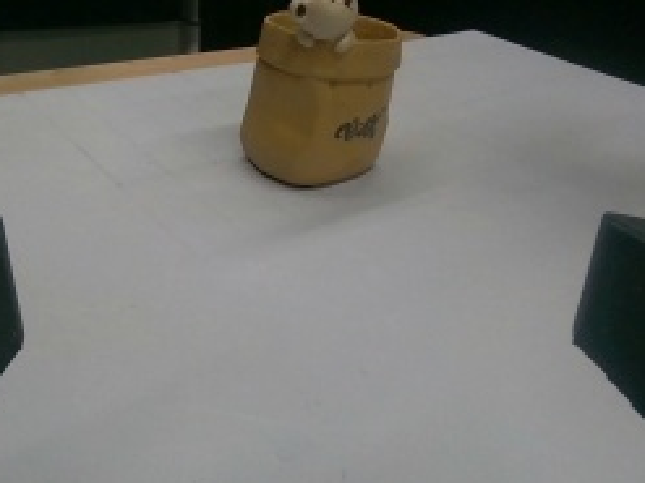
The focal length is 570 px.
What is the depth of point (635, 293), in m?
0.083
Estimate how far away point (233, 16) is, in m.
1.838
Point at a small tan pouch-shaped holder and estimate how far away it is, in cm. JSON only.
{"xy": [319, 90], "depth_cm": 28.6}
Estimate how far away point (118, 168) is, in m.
0.315
